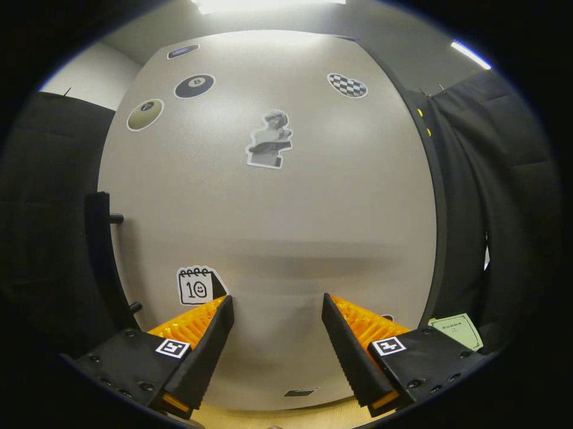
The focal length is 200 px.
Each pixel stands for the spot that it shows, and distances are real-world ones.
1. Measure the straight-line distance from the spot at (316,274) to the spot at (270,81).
Somewhere around 247mm.
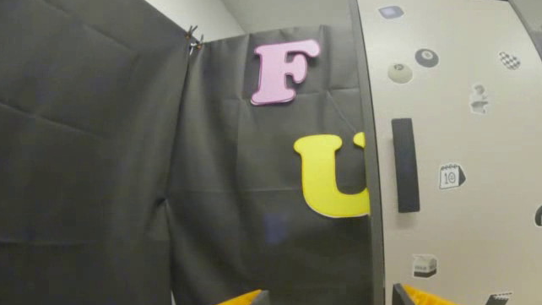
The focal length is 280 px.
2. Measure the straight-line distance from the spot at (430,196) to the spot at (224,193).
Somewhere around 797mm.
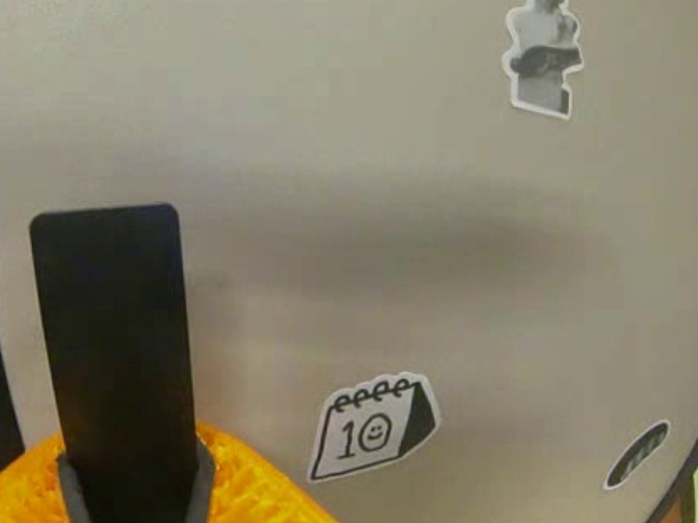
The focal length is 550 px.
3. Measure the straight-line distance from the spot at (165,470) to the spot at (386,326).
Somewhere around 81mm.
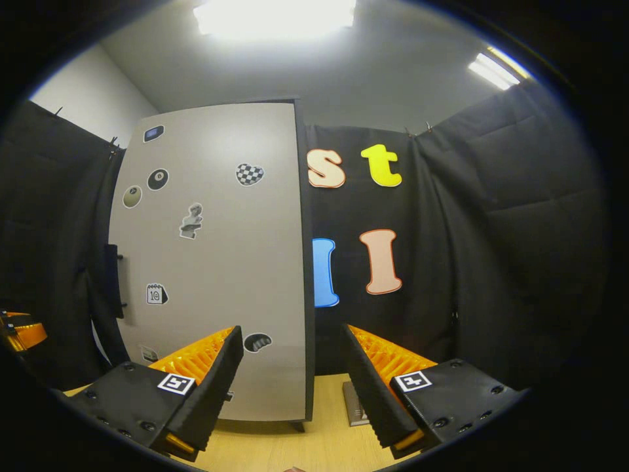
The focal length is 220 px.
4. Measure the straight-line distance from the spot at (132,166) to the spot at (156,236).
Somewhere around 231mm.
